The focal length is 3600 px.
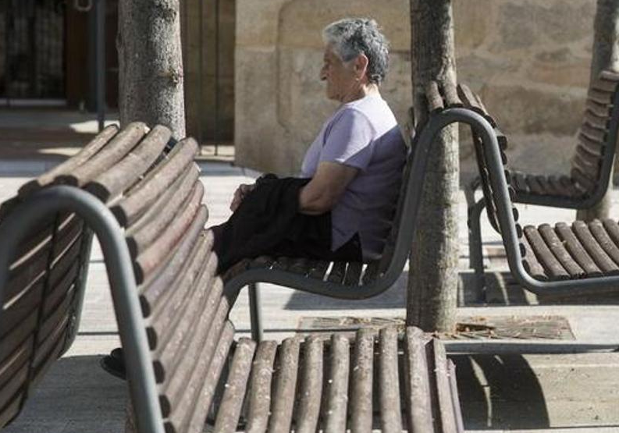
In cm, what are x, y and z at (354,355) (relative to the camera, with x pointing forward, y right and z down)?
(837, 11, 32)

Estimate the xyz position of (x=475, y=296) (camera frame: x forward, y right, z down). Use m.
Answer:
(15.17, 0.70, 0.34)

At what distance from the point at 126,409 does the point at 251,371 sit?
83.4 inches

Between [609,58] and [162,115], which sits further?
[609,58]

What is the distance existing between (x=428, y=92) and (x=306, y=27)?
12574mm

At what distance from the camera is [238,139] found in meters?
24.6

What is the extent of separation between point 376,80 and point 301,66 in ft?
41.3

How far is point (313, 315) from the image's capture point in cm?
1463

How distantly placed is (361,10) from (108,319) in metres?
9.99

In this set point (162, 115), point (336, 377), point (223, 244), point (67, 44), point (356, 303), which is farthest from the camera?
point (67, 44)

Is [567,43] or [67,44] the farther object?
[67,44]

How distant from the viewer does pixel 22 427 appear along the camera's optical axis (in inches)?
427

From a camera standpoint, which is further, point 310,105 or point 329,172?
point 310,105

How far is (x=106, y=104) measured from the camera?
113 feet

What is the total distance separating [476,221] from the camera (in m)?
15.3

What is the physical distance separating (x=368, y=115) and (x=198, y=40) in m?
17.0

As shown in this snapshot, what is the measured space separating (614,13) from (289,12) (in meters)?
7.32

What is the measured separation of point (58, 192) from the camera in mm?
6155

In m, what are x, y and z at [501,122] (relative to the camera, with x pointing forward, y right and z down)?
(24.53, 1.31, -0.64)

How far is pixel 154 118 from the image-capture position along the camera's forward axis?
9.60 m

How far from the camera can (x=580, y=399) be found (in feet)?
37.5

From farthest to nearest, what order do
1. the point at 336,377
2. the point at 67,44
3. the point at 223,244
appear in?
the point at 67,44, the point at 223,244, the point at 336,377

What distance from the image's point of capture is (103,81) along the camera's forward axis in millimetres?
25449
